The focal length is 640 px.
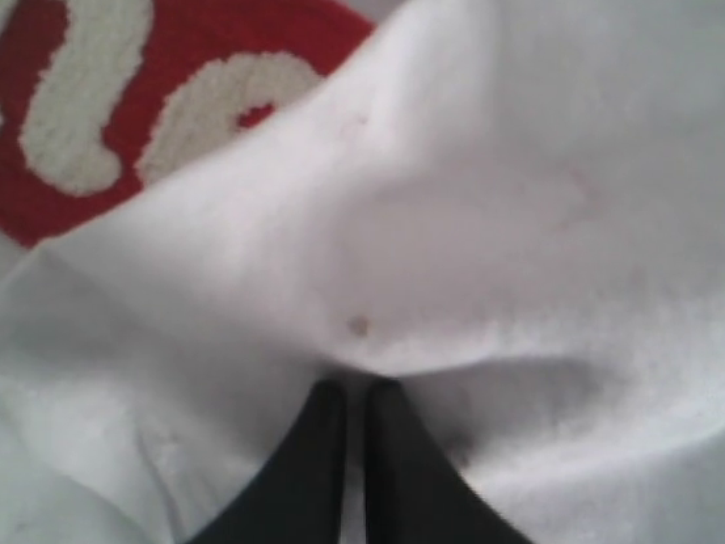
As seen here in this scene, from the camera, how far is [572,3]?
0.110 meters

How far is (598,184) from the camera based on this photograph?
0.367 ft

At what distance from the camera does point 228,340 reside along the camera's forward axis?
0.399 ft

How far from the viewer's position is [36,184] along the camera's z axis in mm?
127

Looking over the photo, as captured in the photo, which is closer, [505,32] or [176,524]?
[505,32]

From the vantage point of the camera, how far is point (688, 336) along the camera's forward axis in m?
0.106

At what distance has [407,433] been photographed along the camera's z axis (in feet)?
0.313

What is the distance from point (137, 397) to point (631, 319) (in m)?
0.091

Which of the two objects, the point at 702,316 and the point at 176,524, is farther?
the point at 176,524

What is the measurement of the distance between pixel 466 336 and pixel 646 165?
43mm

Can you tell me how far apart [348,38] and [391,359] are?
6.0 cm

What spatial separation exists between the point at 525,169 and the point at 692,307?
1.39 inches

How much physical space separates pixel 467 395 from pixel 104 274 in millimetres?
71

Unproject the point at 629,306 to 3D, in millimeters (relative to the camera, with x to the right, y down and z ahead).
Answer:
(44, 6, 107)

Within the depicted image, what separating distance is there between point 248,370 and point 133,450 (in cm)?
2.9

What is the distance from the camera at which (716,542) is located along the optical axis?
0.125 metres

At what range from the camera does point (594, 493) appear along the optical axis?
0.125 m

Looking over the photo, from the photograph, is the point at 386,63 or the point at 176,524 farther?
the point at 176,524

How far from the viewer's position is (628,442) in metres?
0.117

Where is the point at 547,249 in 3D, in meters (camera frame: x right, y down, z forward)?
(0.032, -0.004, 0.111)

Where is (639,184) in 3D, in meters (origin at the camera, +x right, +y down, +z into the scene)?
(0.047, -0.015, 0.111)
